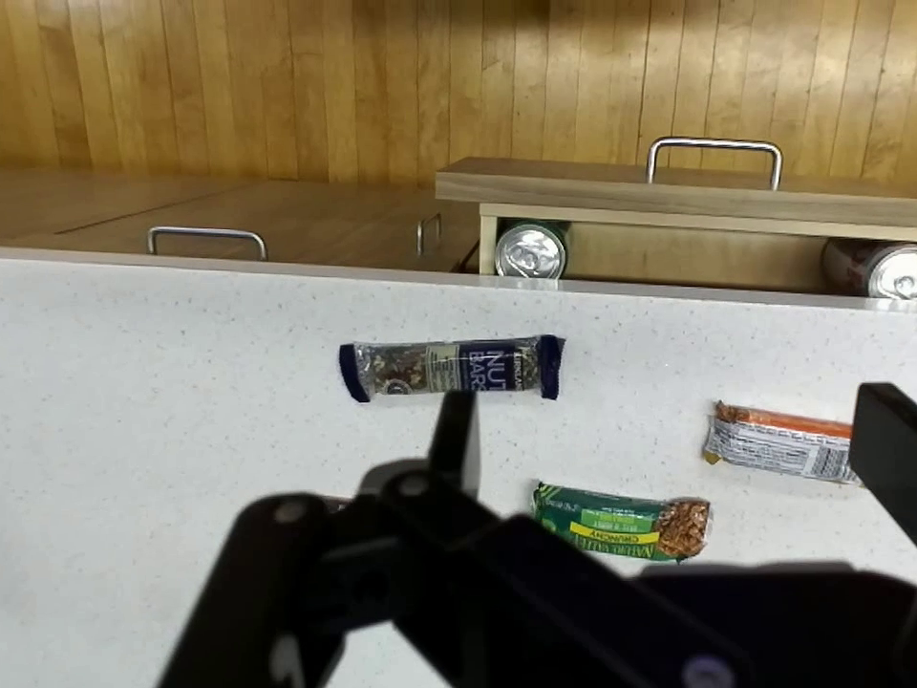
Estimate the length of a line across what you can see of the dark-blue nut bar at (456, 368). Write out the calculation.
Real span ≈ 16.2 cm
Edges: (339, 371), (560, 366)
Span in the image = sqrt((560 - 339)^2 + (371 - 366)^2) = 221 px
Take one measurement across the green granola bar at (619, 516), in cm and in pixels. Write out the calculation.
Real span ≈ 4.3 cm
Edges: (616, 554), (622, 496)
Span in the image = sqrt((622 - 616)^2 + (554 - 496)^2) = 58 px
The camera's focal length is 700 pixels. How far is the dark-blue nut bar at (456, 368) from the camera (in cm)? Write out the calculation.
Distance = focal length * real span / span in the image = 700 * 16.2 / 221 = 51.3 cm
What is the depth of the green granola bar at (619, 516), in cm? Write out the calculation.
Distance = focal length * real span / span in the image = 700 * 4.3 / 58 = 51.9 cm
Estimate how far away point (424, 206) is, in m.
1.03
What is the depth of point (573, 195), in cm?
51.4
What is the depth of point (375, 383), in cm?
50.2
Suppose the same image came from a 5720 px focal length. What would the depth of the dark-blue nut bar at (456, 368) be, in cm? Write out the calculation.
Distance = focal length * real span / span in the image = 5720 * 16.2 / 221 = 419.3 cm
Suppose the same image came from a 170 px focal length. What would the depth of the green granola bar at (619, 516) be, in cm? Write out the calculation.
Distance = focal length * real span / span in the image = 170 * 4.3 / 58 = 12.6 cm
